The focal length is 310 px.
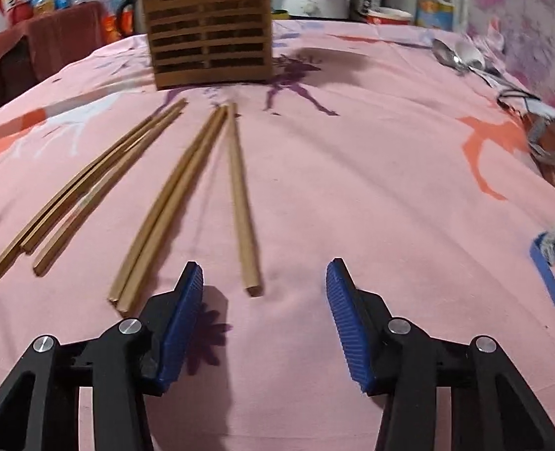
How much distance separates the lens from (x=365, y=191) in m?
0.169

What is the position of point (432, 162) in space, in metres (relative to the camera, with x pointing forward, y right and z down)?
(0.189, 0.109, -0.041)

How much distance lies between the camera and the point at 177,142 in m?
0.221

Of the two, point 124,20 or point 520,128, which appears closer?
point 520,128

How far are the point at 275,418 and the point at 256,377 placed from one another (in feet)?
0.055

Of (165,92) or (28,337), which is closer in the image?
(28,337)

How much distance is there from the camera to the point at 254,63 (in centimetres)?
30.1

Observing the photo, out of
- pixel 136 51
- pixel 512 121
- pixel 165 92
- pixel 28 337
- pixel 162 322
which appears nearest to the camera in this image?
pixel 162 322

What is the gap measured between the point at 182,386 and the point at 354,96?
0.277m

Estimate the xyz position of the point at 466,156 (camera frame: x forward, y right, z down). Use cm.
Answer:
(19.4, 14.4, -4.8)

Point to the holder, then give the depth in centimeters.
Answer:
(211,32), 27.7 centimeters

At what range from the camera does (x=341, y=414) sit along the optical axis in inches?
3.36

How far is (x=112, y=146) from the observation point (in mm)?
224

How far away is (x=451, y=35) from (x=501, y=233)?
657 millimetres

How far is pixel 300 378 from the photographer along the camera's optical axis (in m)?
0.096

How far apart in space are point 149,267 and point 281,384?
0.080 metres

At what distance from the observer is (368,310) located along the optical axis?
0.275ft

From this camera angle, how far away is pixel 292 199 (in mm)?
167
